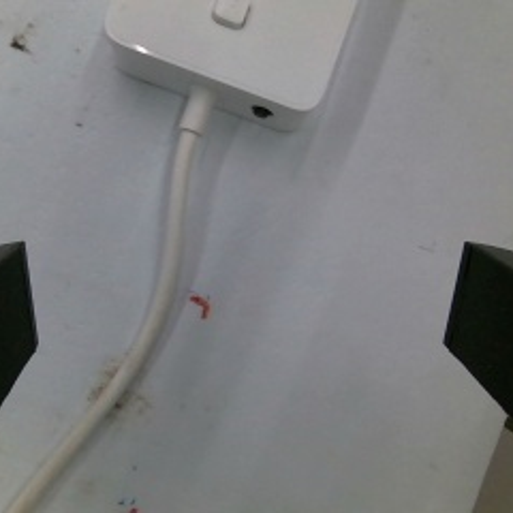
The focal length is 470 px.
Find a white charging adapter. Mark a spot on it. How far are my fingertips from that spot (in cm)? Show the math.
Where the fingertips would meet: pixel (238, 287), depth ~ 11.4 cm
White charging adapter: pixel (253, 48), depth ~ 17.1 cm
Forward = object depth - fingertip depth = 17.1 - 11.4 = 5.7 cm
Right of the fingertips ~ 1.0 cm
Down from the fingertips ~ -8.5 cm
Straight-line distance = sqrt(forward**2 + right**2 + down**2) = sqrt(5.7**2 + 1.0**2 + (-8.5)**2) = 10.3 cm
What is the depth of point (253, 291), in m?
0.201
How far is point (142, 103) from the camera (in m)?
0.199
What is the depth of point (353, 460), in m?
0.202
